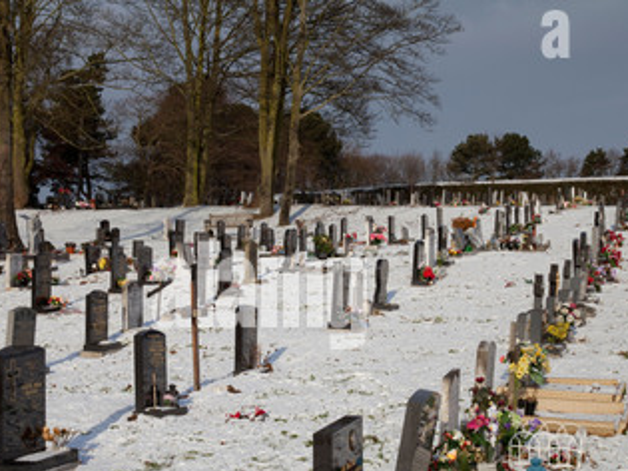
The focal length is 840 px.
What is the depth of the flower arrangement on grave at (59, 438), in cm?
988.3
